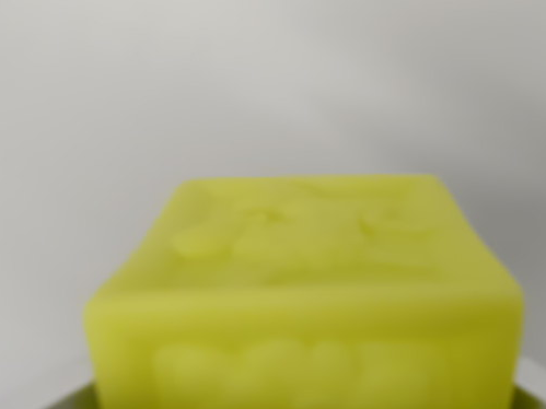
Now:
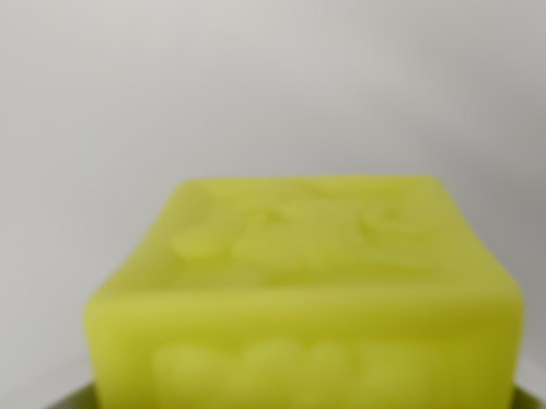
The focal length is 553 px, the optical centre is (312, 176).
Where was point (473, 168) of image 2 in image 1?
[526, 215]
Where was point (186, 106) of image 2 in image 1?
[145, 134]
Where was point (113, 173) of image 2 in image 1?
[49, 222]
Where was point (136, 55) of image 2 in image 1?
[75, 66]
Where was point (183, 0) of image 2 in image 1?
out of view
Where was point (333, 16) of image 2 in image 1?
[341, 14]
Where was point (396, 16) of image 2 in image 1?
[427, 14]
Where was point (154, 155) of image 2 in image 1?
[104, 199]
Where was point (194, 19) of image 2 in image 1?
[153, 17]
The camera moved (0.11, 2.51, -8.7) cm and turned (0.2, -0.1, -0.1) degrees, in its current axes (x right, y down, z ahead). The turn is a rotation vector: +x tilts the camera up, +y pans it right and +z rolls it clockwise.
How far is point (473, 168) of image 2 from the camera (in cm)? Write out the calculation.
Same point in image 1: (526, 215)
Lens distortion: small
Corrected for the turn = (526, 215) rotated by (-0.2, 0.1, 0.1) degrees = (527, 217)
Shift in x = 527 - 473 = 54 px
Pixels from centre = 527 - 312 = 215 px
Depth = (focal length × move right - pixels from centre × move ahead) / shift = (553 × 0.11 - 215 × (-8.7)) / 54 = (60.83 - (-1870.5)) / 54 = 1931.33 / 54 = 35.8 cm
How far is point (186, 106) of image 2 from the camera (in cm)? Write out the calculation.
Same point in image 1: (145, 134)
Lens distortion: small
Corrected for the turn = (145, 134) rotated by (-0.2, 0.1, 0.1) degrees = (146, 136)
Shift in x = 146 - 186 = -40 px
Pixels from centre = 146 - 312 = -166 px
Depth = (focal length × move right - pixels from centre × move ahead) / shift = (553 × 0.11 - (-166) × (-8.7)) / (-40) = (60.83 - 1444.2) / (-40) = -1383.37 / (-40) = 34.6 cm
